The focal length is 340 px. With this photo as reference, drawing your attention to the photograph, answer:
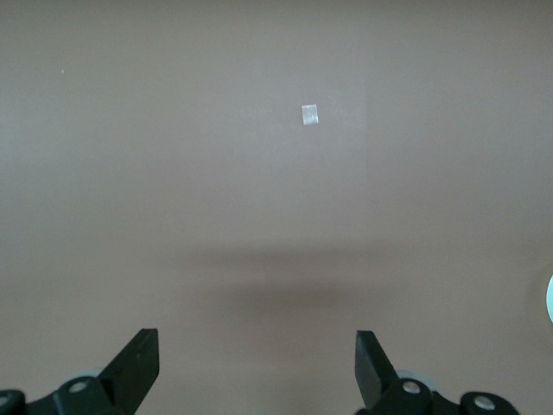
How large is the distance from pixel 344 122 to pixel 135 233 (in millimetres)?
398

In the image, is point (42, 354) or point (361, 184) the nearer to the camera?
point (361, 184)

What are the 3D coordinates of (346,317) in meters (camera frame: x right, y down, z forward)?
(0.115, 0.183, 0.575)

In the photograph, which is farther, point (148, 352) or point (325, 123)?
point (325, 123)

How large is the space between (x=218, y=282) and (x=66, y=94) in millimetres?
402

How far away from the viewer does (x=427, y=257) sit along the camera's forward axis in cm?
55.8

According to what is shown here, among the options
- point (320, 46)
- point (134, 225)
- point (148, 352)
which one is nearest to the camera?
point (148, 352)

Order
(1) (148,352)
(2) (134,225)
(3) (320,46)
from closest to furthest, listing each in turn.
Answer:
(1) (148,352) < (3) (320,46) < (2) (134,225)

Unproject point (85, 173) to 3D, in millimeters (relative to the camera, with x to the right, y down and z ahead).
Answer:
(-331, -65, 566)

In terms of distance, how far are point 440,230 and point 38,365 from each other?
2.475ft

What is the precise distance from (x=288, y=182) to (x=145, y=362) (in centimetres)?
43.7

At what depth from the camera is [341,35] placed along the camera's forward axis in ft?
1.71

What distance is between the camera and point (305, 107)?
0.54 metres

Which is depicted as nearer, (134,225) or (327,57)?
(327,57)

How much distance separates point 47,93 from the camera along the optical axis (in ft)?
1.81

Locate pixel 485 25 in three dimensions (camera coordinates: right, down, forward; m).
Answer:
(0.315, -0.284, 0.508)

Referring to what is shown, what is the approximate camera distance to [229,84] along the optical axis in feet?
1.76

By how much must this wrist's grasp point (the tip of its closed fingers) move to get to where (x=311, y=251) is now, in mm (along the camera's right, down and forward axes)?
(65, 5, 401)

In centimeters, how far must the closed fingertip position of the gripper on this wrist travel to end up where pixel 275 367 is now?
47.7

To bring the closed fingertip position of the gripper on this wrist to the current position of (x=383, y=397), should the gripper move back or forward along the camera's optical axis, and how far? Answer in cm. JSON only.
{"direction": "back", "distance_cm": 6.1}

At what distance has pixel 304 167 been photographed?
54.9cm

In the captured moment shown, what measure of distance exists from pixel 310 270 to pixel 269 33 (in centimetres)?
38.9

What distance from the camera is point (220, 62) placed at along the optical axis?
53.4cm

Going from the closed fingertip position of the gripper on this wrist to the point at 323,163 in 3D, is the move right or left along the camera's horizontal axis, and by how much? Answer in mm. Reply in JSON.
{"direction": "right", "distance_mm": 83}

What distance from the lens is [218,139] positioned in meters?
0.55

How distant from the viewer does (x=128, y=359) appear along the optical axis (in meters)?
0.12

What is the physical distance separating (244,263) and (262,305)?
0.08 metres
